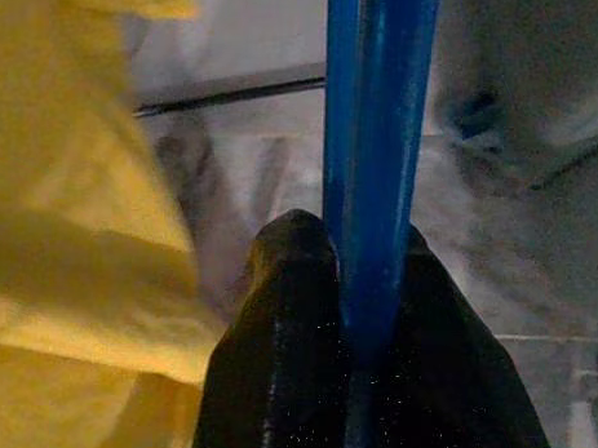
What's the depth to the point at x=559, y=107?
A. 0.719 m
B. 0.423 m
Answer: B
What's the depth to the point at x=380, y=216?
A. 0.060 m
B. 0.035 m
C. 0.103 m
Answer: A
What's the depth to the point at x=175, y=98?
A. 1.484 m
B. 2.624 m
C. 0.840 m
Answer: C
What's the depth to the point at x=299, y=274?
A. 0.024 m
B. 0.070 m
C. 0.014 m
D. 0.041 m
Answer: B
What's the depth to the point at x=277, y=354?
A. 0.125 m
B. 0.059 m
Answer: B
